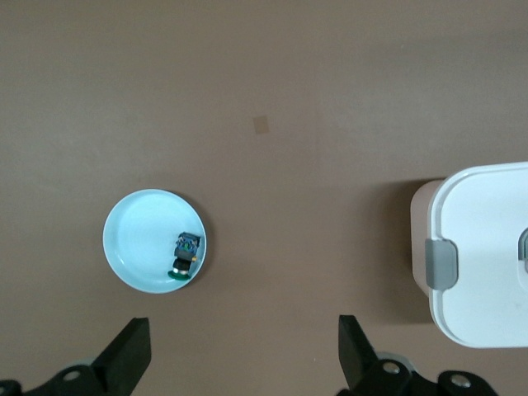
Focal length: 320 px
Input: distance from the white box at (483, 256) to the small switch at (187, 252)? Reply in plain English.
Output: The vector from the white box to the small switch has a length of 0.433 meters.
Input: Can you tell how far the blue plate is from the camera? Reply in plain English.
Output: The range from the camera to the blue plate is 0.578 meters.
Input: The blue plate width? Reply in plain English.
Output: To fit around the blue plate, the fingers should spread 0.186 meters.
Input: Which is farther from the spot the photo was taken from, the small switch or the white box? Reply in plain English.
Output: Checking the small switch against the white box, the farther from the camera turns out to be the small switch.
